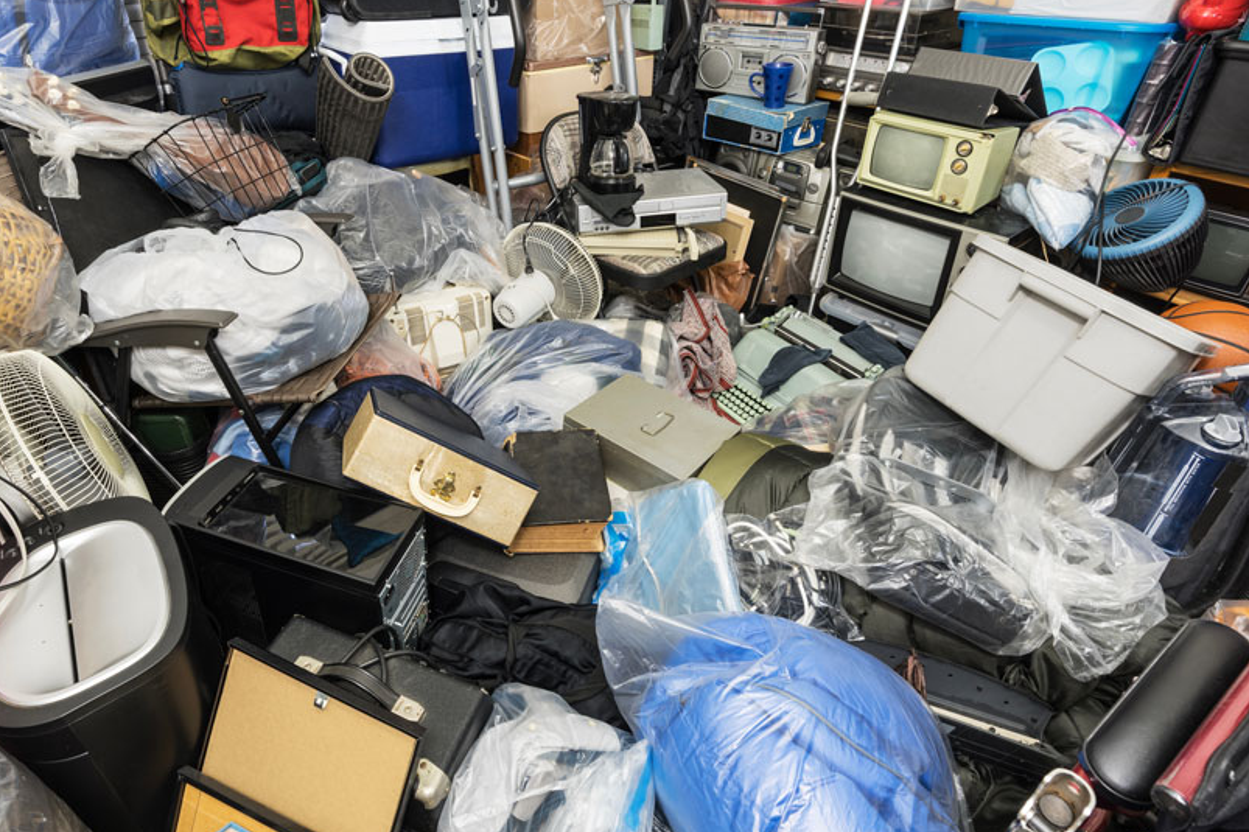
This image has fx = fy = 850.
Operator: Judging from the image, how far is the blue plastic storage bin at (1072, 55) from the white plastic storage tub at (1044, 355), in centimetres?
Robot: 92.5 cm
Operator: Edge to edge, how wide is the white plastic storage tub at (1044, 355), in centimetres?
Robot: 46.0 cm
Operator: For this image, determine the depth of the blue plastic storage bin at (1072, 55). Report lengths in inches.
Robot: 78.1 in
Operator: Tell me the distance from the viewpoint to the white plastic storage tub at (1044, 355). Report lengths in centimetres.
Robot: 148.4 cm
